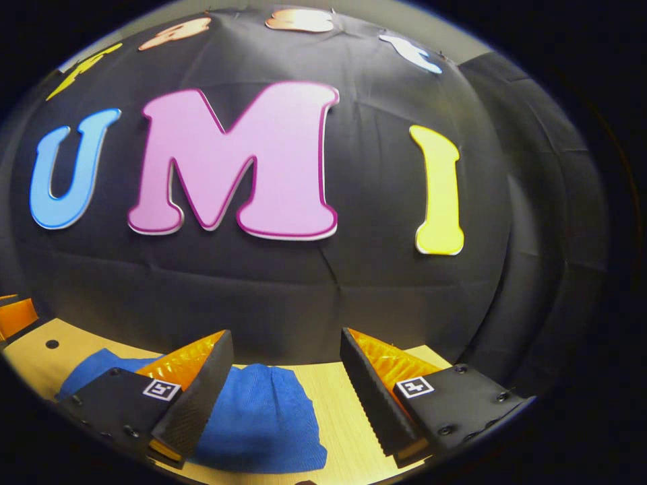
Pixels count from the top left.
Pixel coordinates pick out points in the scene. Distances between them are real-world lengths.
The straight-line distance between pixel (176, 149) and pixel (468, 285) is twenty-nine inches.
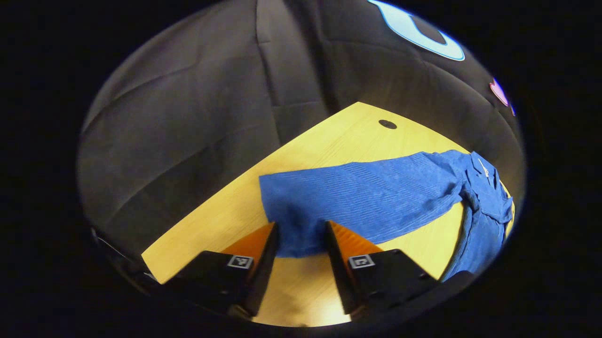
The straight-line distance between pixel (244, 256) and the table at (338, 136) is ten inches.
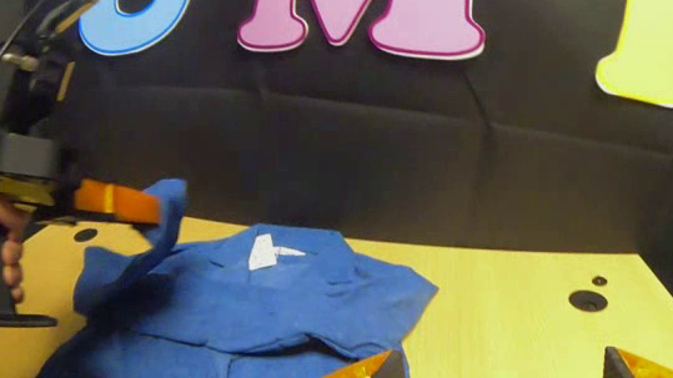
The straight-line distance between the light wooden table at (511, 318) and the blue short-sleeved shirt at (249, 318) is twelve inches.
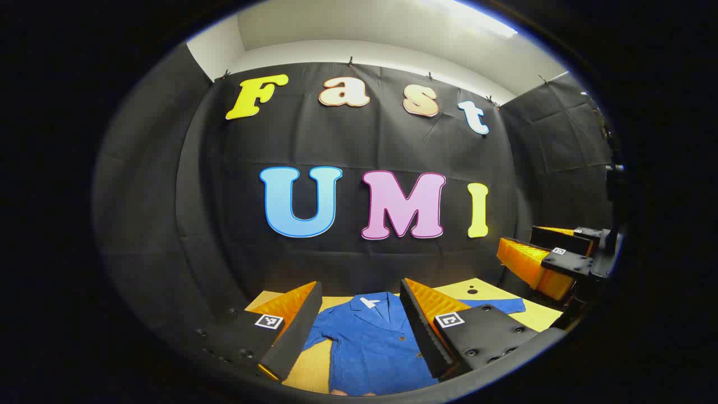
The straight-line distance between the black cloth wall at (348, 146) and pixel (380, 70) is twenty-five inches.
